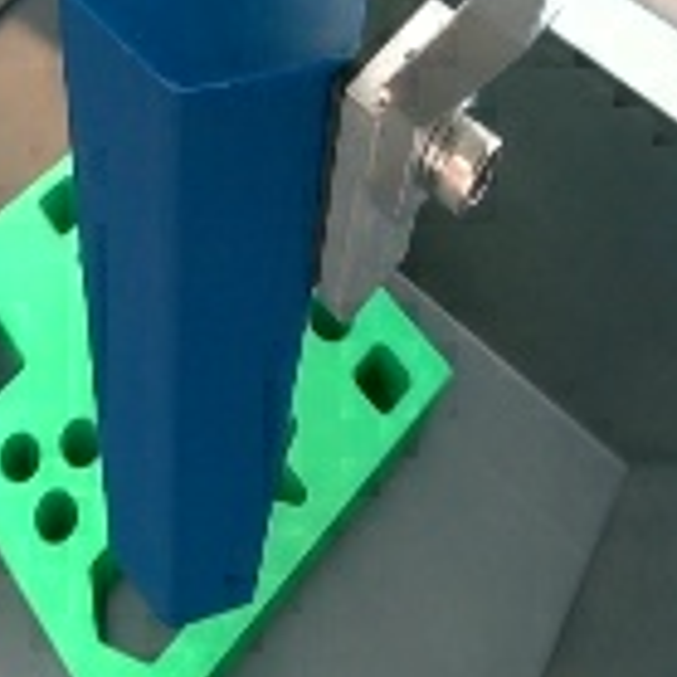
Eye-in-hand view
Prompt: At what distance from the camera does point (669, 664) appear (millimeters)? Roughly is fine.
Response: ~401 millimetres

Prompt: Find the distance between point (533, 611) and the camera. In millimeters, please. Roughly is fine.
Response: ~448 millimetres

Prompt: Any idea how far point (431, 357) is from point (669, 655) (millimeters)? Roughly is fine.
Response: ~157 millimetres

